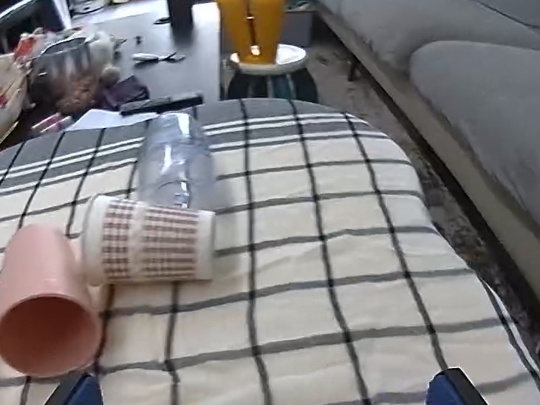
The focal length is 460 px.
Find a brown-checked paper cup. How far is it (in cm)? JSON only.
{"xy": [131, 242], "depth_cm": 30.8}
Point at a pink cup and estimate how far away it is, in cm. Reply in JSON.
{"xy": [45, 315], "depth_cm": 29.3}
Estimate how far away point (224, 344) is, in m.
0.302
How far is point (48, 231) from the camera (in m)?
0.321
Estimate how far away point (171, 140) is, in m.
0.383
